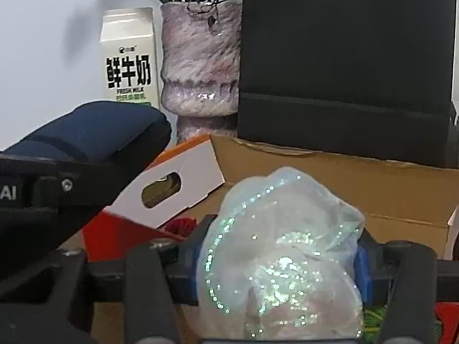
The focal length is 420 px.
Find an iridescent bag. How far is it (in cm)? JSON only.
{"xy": [286, 255], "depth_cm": 10.3}
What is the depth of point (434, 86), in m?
0.420
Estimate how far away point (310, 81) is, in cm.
48.2
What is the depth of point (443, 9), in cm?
39.5
